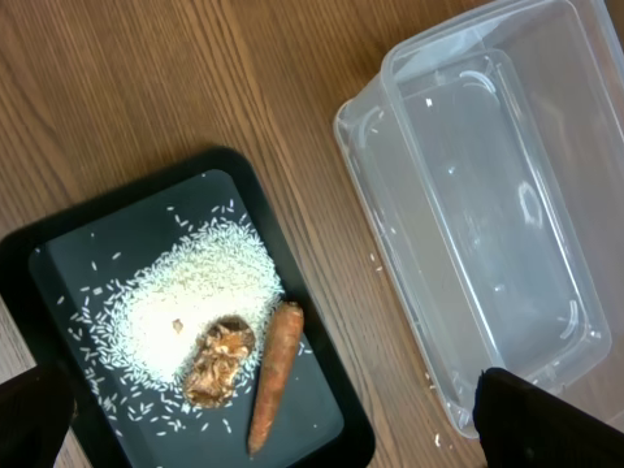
- To push the black tray near <47, 254> off the farther of the photo's left and right edges, which side of it do I poke, right or left?
Options: right | left
- left
- Assuming x increases rightward, does the black tray near <47, 254> have a smaller x-coordinate than the image's centre pixel?
Options: yes | no
- yes
